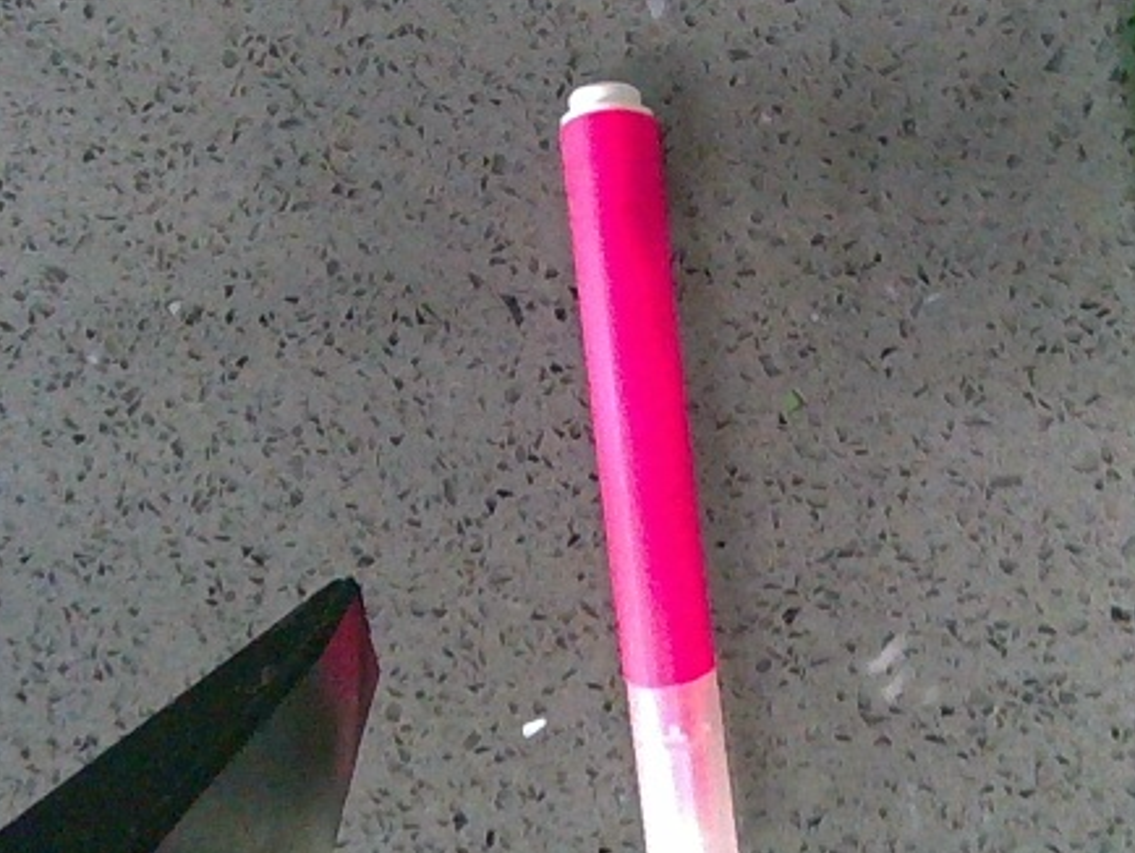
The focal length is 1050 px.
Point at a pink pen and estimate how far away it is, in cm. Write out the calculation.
Location: (608, 134)
Edges: (603, 497), (694, 487)
Span in pixels = sqrt((694 - 603)**2 + (497 - 487)**2) = 92 px
True span ~ 1.4 cm
Depth = focal length * true span / span in pixels = 1050 * 1.4 / 92 = 16.0 cm
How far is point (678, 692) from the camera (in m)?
0.16
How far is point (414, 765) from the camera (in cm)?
18.1
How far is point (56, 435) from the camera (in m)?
0.19
